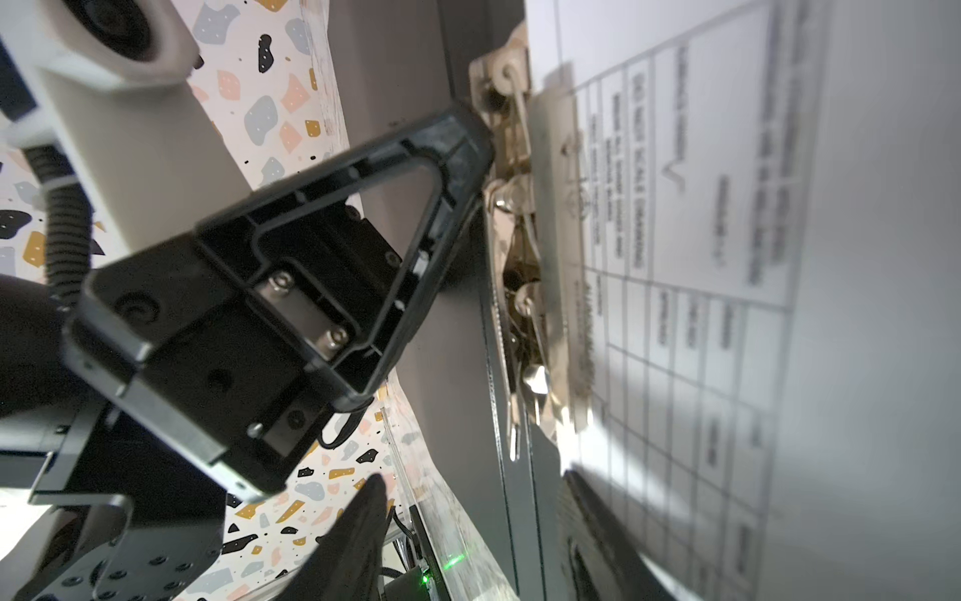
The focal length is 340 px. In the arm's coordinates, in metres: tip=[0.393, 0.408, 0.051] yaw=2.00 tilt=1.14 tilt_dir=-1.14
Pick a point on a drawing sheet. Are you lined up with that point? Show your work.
Drawing sheet: pixel (769, 449)
Where the gripper would land if lowered straight down: (541, 455)
Gap right in the image ≈ 0.044 m
Gap up in the image ≈ 0.050 m
Image right, in the arm's axes = (cos(yaw), sin(yaw)) = (cos(2.00), sin(2.00)) = (-0.416, 0.909)
Image up, in the arm's axes = (-sin(yaw), cos(yaw)) = (-0.909, -0.416)
Move = gap right × image right + gap up × image up = 0.044 × (-0.416, 0.909) + 0.050 × (-0.909, -0.416) = (-0.064, 0.019) m
Goal = tip + move = (0.393, 0.408) + (-0.064, 0.019) = (0.329, 0.427) m
Length of the move = √((-0.064)² + 0.019²) = 0.067 m
Lined up (within 0.02 m)? 0.067 ≥ 0.02, so no
